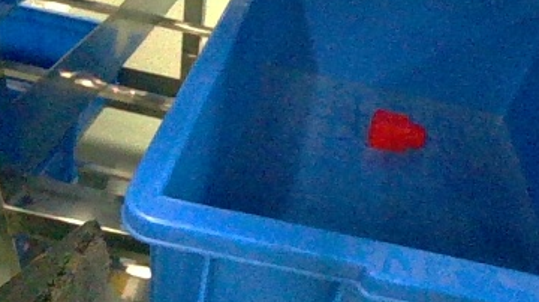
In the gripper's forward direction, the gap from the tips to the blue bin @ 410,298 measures 112 mm.
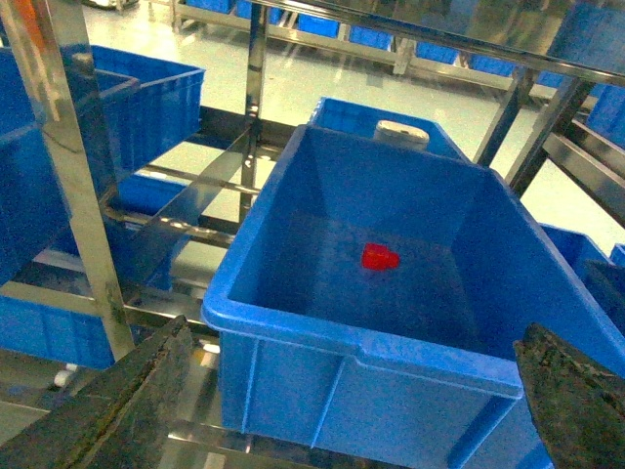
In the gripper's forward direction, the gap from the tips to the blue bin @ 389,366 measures 111 mm.
